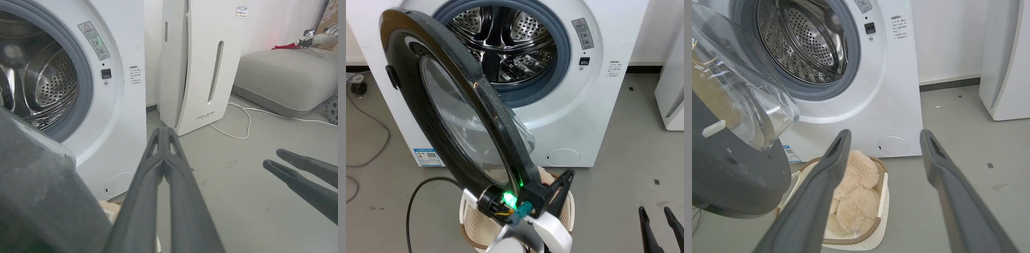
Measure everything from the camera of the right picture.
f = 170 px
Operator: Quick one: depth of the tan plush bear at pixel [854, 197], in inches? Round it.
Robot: Around 19 in.
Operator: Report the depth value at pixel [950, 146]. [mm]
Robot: Roughly 656 mm from the viewpoint.
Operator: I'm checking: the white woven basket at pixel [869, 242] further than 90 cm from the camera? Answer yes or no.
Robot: no
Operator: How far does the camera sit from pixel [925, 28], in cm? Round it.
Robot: I'd say 79 cm.
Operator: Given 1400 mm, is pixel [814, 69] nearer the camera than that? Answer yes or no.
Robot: yes
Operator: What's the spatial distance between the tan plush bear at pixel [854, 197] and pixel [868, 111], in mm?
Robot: Close to 251 mm.
